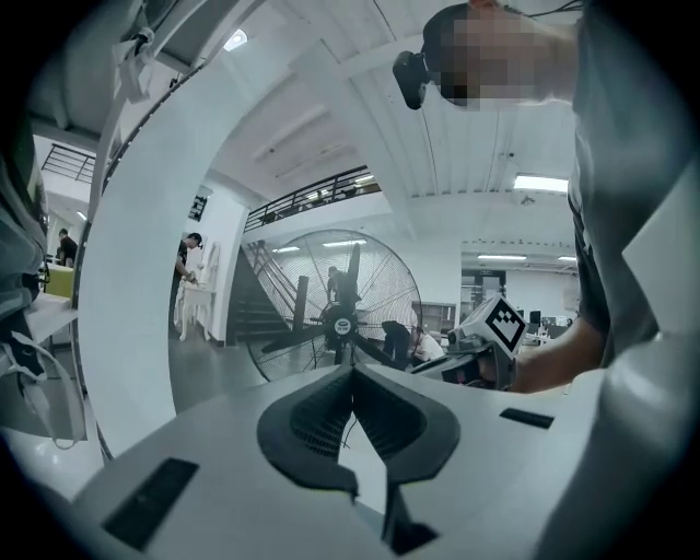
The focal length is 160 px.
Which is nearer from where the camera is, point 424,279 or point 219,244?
point 219,244

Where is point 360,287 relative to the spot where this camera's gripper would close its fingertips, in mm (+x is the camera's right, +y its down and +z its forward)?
(39, -25, 579)

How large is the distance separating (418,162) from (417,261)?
197.3cm

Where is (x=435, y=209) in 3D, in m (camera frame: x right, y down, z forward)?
(1.408, -1.157, 2.375)

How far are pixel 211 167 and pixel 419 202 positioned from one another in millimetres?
5938

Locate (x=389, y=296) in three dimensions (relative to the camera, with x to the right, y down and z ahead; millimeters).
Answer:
(180, 74, 713)

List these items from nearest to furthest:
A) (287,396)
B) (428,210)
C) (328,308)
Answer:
(287,396) < (328,308) < (428,210)

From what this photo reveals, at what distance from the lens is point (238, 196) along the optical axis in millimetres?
4371

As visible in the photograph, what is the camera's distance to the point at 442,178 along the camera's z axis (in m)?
1.830

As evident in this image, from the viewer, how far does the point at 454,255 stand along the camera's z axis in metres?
2.934

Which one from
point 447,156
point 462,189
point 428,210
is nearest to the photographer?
point 447,156

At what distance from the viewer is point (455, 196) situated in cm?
205.8

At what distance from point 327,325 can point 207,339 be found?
96.22 inches

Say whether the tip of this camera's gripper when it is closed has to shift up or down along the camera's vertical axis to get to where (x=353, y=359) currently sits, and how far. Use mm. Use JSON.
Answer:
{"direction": "down", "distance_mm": 296}

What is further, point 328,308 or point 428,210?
point 428,210

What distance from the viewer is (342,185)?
11.027ft

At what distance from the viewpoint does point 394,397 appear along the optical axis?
68mm

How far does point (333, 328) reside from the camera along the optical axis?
64.8cm

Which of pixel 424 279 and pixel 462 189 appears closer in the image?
pixel 462 189

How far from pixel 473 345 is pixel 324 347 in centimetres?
59.6

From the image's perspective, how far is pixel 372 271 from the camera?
0.705 meters

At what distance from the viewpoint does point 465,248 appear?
3230mm

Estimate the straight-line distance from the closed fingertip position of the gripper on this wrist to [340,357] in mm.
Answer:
633

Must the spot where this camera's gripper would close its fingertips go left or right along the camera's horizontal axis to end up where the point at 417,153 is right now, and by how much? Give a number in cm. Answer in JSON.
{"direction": "right", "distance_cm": 77.4}

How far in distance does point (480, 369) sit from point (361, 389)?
0.551ft

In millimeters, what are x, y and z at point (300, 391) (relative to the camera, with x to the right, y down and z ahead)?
(-24, 55, 71)

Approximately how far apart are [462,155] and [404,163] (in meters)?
0.697
